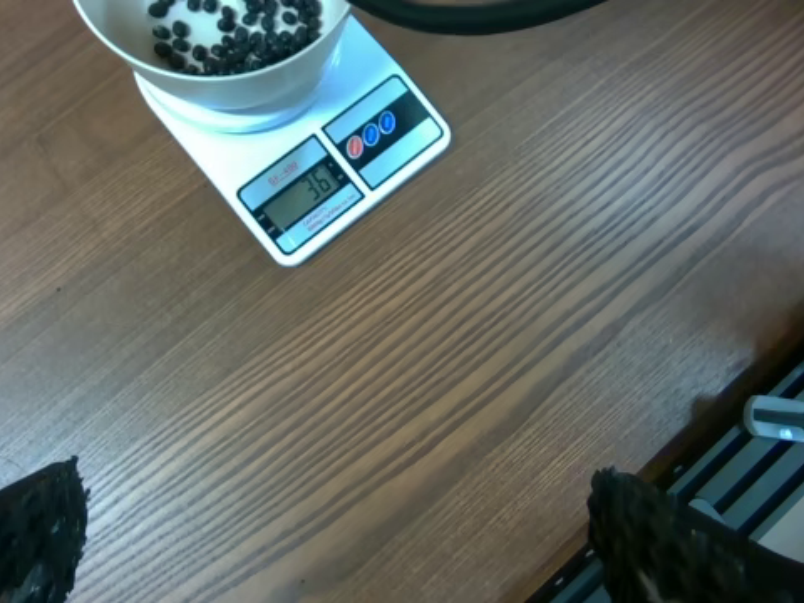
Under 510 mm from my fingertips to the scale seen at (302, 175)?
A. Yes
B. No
A
